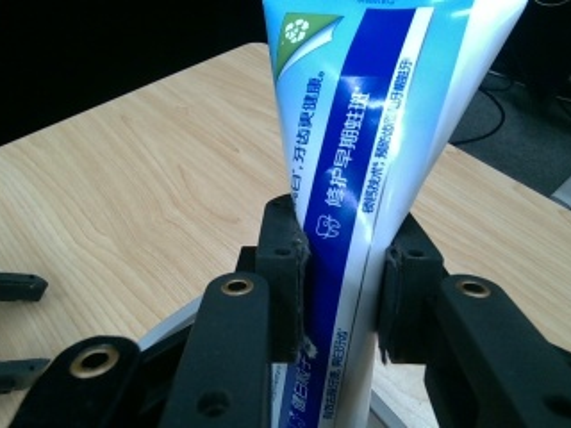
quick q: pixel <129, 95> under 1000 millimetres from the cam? Yes.
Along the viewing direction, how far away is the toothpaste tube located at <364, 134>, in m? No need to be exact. 0.08 metres.
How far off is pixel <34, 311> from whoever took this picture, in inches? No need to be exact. Roughly 11 inches.
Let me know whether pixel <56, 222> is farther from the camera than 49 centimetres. No.
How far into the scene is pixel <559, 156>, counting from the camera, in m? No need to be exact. Looks like 1.39 metres.
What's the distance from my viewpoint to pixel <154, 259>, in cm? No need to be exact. I'd estimate 32 centimetres.
